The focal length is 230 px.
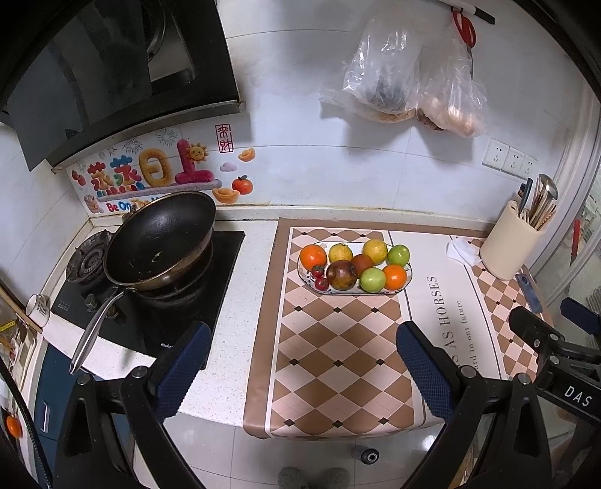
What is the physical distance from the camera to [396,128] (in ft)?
1.568

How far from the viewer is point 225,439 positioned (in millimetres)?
831

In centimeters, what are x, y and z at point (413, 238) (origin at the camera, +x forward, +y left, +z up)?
(64.1, -33.8, 5.2)

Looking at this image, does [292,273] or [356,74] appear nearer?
[356,74]

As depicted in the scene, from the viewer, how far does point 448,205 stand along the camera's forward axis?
2.061 ft

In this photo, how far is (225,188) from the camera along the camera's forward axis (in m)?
0.639

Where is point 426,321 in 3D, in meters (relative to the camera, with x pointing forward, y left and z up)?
(0.454, -0.280, -0.150)

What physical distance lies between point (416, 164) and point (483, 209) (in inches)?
13.48

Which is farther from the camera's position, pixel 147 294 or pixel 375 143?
pixel 375 143

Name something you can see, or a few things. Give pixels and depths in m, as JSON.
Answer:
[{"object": "oval plate", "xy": [408, 270], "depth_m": 0.524}, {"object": "black wok", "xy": [162, 240], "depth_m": 0.549}, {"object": "dark reddish fruit", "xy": [341, 274], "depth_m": 0.474}]

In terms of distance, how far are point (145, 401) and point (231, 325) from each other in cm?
43.4

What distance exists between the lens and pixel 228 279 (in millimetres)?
542

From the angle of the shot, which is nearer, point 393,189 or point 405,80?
point 405,80

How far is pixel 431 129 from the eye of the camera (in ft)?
1.509

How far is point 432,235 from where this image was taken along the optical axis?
64.8 cm

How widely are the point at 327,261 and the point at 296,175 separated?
0.252 meters

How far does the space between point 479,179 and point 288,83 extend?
0.620m

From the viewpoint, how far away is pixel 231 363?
0.404 meters
